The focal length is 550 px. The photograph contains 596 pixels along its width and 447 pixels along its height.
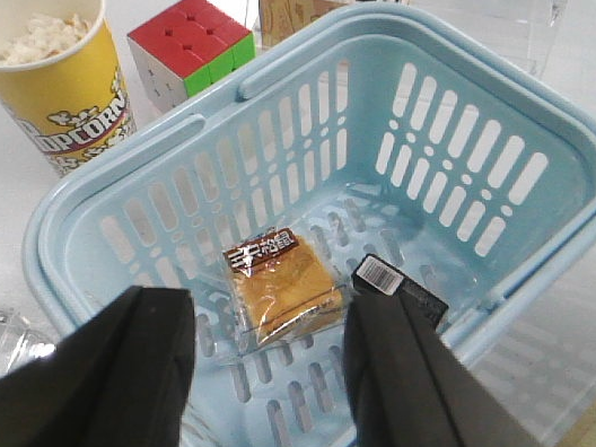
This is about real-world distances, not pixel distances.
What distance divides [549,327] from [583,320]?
30mm

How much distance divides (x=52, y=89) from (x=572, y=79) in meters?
0.53

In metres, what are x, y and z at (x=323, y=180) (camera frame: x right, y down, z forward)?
(0.024, -0.041, 0.516)

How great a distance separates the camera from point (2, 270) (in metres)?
0.50

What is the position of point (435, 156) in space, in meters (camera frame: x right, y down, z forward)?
(0.109, -0.054, 0.446)

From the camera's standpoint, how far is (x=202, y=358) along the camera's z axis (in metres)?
0.46

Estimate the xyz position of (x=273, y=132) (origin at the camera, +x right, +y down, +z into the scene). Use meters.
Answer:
(-0.019, -0.069, 0.419)

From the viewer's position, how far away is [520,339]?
1.539ft

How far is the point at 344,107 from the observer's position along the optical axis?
0.47 m

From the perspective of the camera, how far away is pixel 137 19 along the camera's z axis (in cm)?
67.1

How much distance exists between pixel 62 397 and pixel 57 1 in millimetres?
445

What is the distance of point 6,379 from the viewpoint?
7.9 cm

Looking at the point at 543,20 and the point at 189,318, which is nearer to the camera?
the point at 189,318

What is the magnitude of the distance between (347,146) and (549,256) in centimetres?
23.6

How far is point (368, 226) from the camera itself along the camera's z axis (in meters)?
0.52

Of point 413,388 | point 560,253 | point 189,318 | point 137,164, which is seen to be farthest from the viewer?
point 137,164

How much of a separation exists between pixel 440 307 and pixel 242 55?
30.6 centimetres

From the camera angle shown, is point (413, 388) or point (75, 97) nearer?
point (413, 388)

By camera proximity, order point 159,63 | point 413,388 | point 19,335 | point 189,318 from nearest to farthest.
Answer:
point 413,388 → point 189,318 → point 19,335 → point 159,63

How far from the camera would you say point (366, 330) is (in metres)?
0.10

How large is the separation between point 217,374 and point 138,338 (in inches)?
14.49

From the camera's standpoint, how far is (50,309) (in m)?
0.29

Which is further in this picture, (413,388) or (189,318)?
(189,318)
